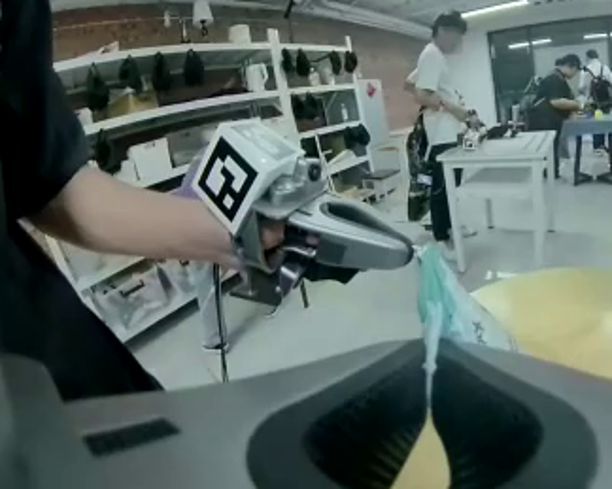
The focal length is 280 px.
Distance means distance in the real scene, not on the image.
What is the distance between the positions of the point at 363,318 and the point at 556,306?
1.436 m

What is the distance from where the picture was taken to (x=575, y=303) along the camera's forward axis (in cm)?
34.3

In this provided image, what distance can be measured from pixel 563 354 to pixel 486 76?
5.745 meters

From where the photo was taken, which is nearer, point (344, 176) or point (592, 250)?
point (592, 250)

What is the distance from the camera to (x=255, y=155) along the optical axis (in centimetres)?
22.9

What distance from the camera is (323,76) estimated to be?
2.831m

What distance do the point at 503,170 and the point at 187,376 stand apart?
2383 mm

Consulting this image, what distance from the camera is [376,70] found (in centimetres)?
412.5

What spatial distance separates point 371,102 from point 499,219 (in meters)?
2.174

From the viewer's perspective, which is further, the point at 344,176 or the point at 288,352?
the point at 344,176

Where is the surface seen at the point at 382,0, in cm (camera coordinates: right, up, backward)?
(87.1, 387.9, -352.6)

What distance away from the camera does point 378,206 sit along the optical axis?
134.08 inches

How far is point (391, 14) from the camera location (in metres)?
3.871

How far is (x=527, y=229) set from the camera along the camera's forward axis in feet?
5.838

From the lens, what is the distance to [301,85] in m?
2.916

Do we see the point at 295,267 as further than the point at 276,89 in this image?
No

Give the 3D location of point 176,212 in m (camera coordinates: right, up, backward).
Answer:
(-0.120, 0.026, -0.276)
